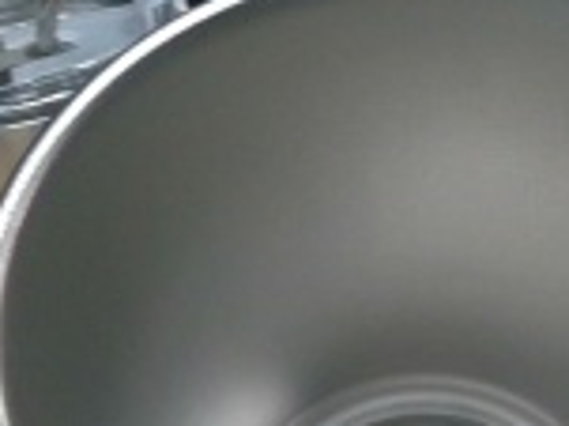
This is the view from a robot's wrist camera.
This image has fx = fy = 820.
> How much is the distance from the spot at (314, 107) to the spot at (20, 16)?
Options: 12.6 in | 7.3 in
7.3 in
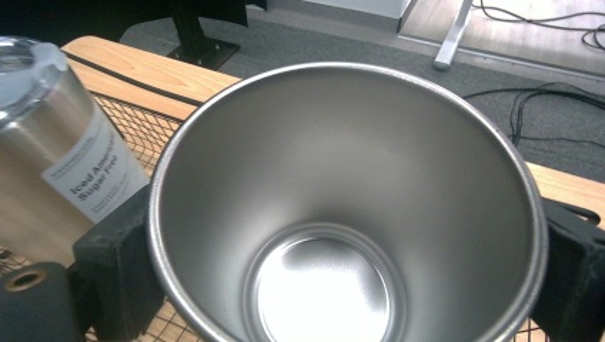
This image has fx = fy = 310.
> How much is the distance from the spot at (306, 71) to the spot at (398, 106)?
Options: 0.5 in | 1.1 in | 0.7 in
1.1 in
